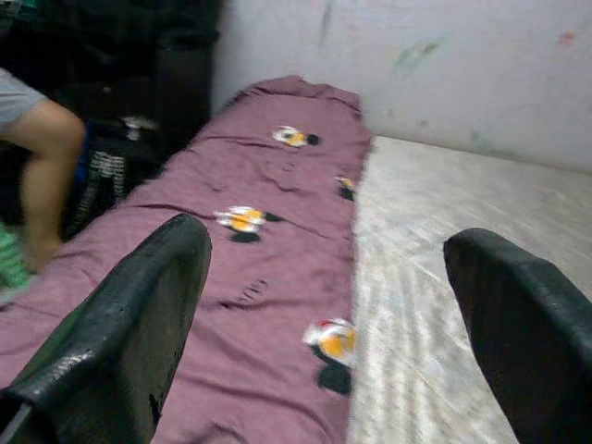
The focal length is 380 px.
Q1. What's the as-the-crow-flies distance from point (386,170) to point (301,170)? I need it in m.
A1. Around 0.290 m

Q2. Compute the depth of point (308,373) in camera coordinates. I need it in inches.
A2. Around 18.0 in

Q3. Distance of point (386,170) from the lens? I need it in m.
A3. Around 1.075 m

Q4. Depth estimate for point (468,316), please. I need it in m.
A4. Around 0.093 m

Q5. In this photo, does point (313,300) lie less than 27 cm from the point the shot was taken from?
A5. No

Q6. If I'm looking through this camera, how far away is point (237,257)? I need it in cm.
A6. Around 63.9 cm

